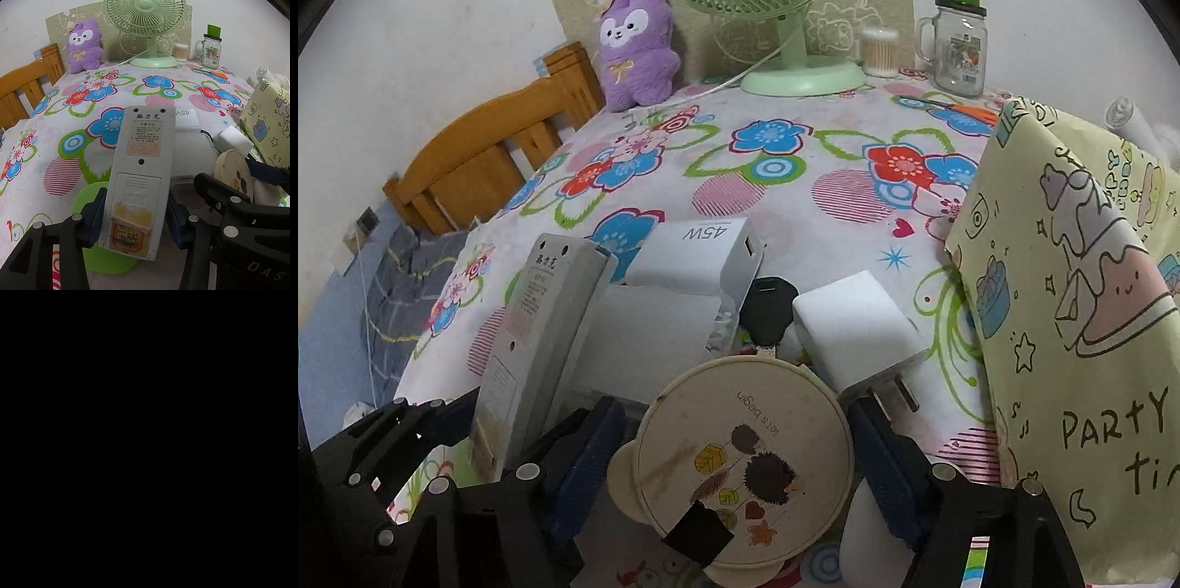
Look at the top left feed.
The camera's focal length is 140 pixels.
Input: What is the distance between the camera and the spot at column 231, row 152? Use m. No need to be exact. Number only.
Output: 0.11
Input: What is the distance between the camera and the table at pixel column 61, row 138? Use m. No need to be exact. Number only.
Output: 0.18
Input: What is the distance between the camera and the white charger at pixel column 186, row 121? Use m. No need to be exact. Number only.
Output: 0.16
